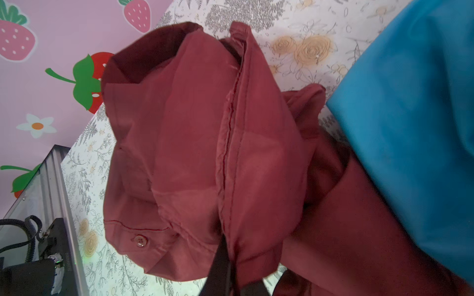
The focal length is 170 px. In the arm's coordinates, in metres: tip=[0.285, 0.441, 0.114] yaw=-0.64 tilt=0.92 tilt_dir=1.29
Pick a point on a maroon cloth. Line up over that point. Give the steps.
Maroon cloth: pixel (227, 161)
Spot straight below the gripper: (270, 227)
Gap right in the picture ≈ 0.009 m, after correcting for the viewing angle (in raw pixels, the point is left of the landing spot)
Gap up in the picture ≈ 0.035 m
Picture right, in the arm's axes = (cos(yaw), sin(yaw)) = (cos(-0.64), sin(-0.64)) = (0.802, -0.597)
Picture up, in the arm's axes = (-sin(yaw), cos(yaw)) = (0.597, 0.802)
Move = gap right · picture right + gap up · picture up = 0.009 · (0.802, -0.597) + 0.035 · (0.597, 0.802) = (0.028, 0.023) m
New position = tip + move = (0.285, 0.441) + (0.028, 0.023) = (0.313, 0.464) m
Length of the move = √(0.028² + 0.023²) = 0.036 m
Already lined up (within 0.02 m)? 0.036 ≥ 0.02, so no
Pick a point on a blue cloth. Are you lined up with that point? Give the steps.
Blue cloth: pixel (400, 104)
Spot straight below the gripper: (270, 227)
Gap right in the picture ≈ 0.114 m
Gap up in the picture ≈ 0.084 m
Picture right, in the arm's axes = (cos(yaw), sin(yaw)) = (cos(-0.64), sin(-0.64)) = (0.802, -0.597)
Picture up, in the arm's axes = (-sin(yaw), cos(yaw)) = (0.597, 0.802)
Move = gap right · picture right + gap up · picture up = 0.114 · (0.802, -0.597) + 0.084 · (0.597, 0.802) = (0.142, -0.001) m
New position = tip + move = (0.285, 0.441) + (0.142, -0.001) = (0.427, 0.440) m
Length of the move = √(0.142² + (-0.001)²) = 0.142 m
Lined up (within 0.02 m)? 0.142 ≥ 0.02, so no
